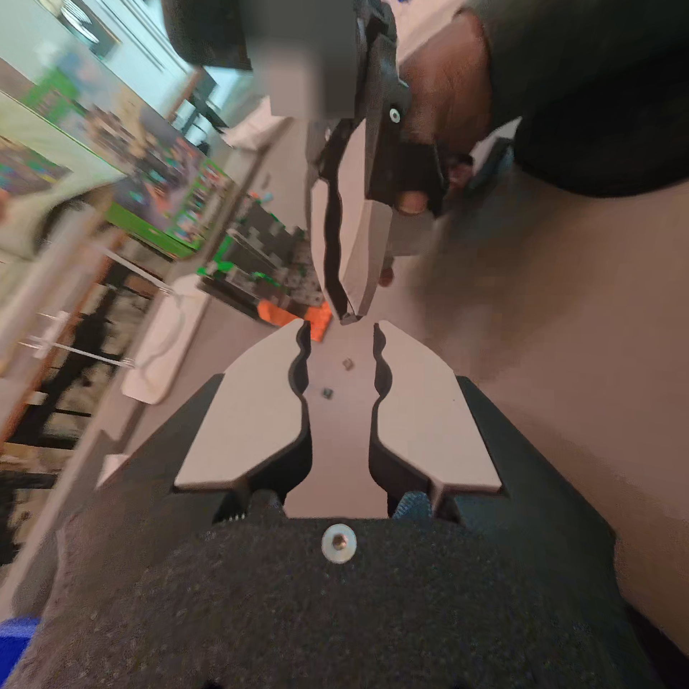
> Along the viewing direction, how far away is the point at (513, 153)? Report lengths in millimeters.
228 millimeters
> The point at (645, 323) vs the point at (75, 666), which is nearer the lens?
The point at (75, 666)
> camera to the point at (162, 200) longer than camera to the point at (258, 204)? Reply YES or NO.
YES
> Depth reading at the point at (118, 132)? Report lengths in millimeters.
467 millimeters
> What's the distance to the point at (75, 72) from the camera position? Report lengths in millimeters.
428 millimeters
